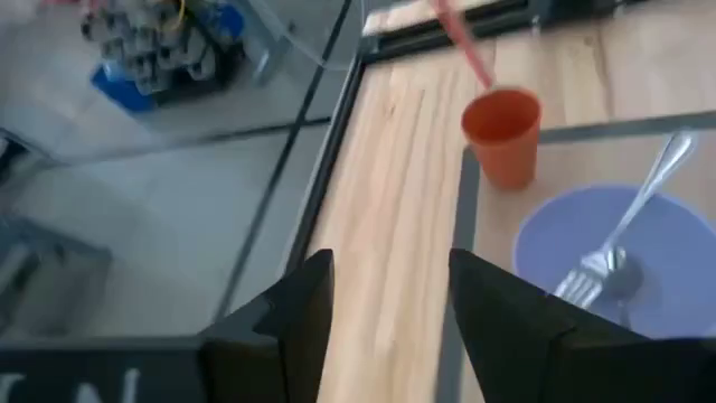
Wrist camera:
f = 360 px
As far as I can tell, the point at (78, 114) is 415.3 centimetres from the camera.
The distance from the camera to the point at (172, 333) is 179.8 centimetres.
The direct distance between the purple bowl at pixel (627, 252) and the point at (646, 202) works out to 5.3 centimetres.
